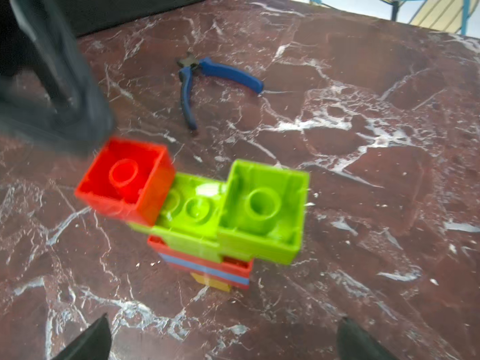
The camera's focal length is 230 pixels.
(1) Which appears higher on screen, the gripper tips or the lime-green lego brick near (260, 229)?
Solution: The lime-green lego brick near (260, 229).
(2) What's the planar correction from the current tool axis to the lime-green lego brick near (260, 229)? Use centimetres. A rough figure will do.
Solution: Right: 1 cm and up: 4 cm.
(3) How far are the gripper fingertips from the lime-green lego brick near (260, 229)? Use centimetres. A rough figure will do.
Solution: Approximately 4 cm.
